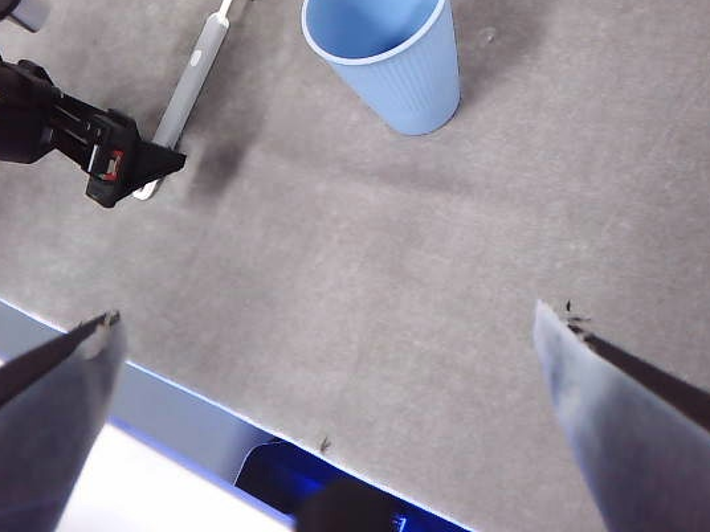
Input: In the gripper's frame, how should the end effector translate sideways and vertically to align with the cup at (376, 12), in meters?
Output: right 0.027; up 0.053
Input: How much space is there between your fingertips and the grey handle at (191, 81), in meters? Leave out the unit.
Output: 0.397
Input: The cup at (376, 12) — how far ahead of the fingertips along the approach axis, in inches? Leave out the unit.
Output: 11.4
